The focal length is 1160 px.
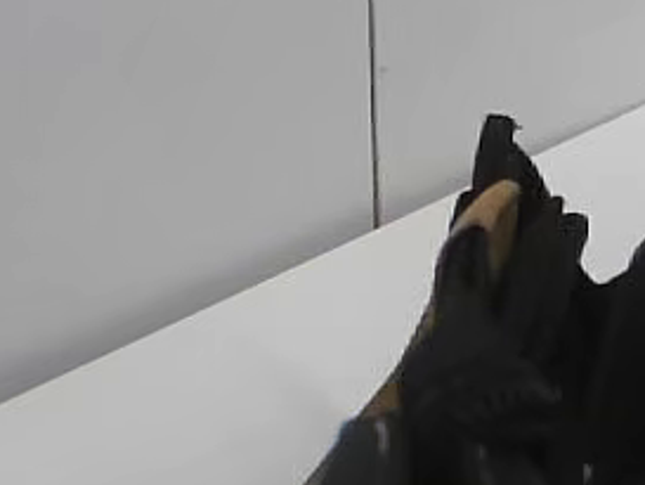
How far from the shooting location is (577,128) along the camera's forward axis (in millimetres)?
764

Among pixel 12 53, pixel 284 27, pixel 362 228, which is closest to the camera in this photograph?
pixel 12 53

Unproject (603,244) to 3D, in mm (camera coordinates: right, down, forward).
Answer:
(155, 1, 632)

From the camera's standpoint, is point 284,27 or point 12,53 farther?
point 284,27

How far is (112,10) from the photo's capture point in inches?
20.23

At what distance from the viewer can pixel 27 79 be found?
0.504m

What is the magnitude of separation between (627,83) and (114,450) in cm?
44.5

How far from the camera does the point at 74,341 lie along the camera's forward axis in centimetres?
58.1

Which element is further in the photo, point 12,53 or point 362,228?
point 362,228

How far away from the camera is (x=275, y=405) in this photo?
20.94 inches

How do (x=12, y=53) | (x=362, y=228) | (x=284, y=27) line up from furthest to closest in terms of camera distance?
1. (x=362, y=228)
2. (x=284, y=27)
3. (x=12, y=53)

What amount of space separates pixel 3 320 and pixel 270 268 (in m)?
0.151

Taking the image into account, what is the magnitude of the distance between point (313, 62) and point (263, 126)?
0.042 metres

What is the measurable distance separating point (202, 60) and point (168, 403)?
0.161 meters

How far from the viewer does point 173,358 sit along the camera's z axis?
56.3 centimetres

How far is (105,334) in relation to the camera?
59.2cm

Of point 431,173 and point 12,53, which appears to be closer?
point 12,53

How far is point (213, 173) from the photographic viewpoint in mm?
590

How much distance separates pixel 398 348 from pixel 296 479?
0.313ft

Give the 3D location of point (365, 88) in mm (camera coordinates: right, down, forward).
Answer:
(23, -84, 630)

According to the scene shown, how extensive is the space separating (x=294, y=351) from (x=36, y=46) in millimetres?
184

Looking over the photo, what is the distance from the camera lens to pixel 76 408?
21.17 inches

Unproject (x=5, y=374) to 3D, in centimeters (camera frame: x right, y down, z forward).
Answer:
(-14.9, 6.2, 56.5)
